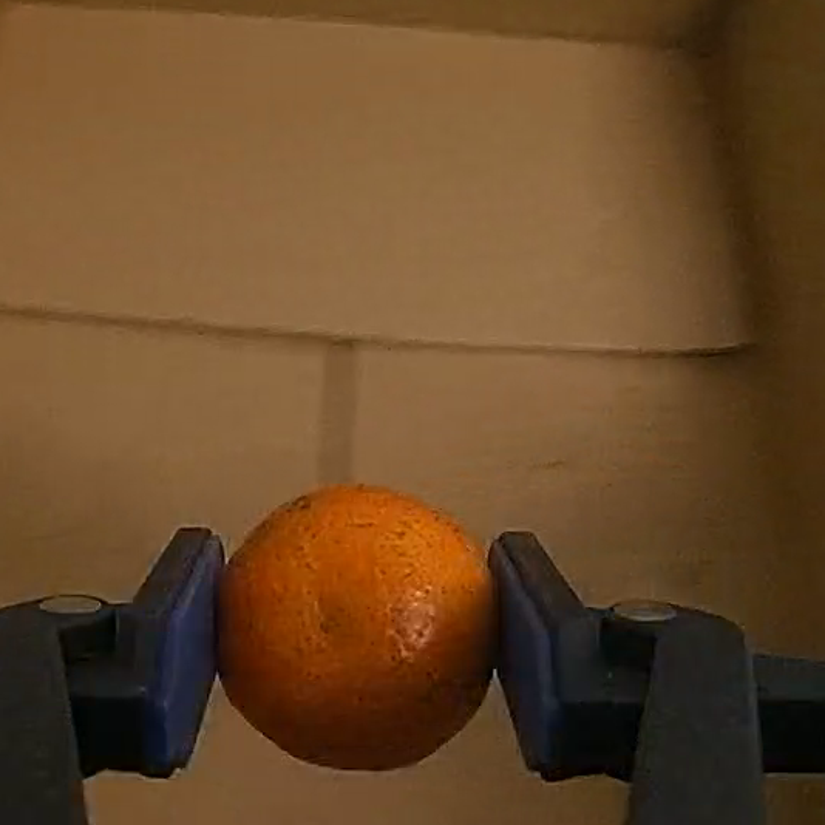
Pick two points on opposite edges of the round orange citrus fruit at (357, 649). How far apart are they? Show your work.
True size ~ 3.3 cm
Edges: (357, 485), (357, 768)
Apparent size = 768 - 485 = 283 px
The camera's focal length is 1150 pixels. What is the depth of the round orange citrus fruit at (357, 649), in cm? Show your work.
Depth = focal length * true size / apparent size = 1150 * 3.3 / 283 = 13.4 cm
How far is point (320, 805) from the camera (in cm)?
27.9
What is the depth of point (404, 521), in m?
0.131
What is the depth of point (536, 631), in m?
0.110
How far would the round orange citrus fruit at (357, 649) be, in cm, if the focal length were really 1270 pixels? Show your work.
Depth = focal length * true size / apparent size = 1270 * 3.3 / 283 = 14.8 cm
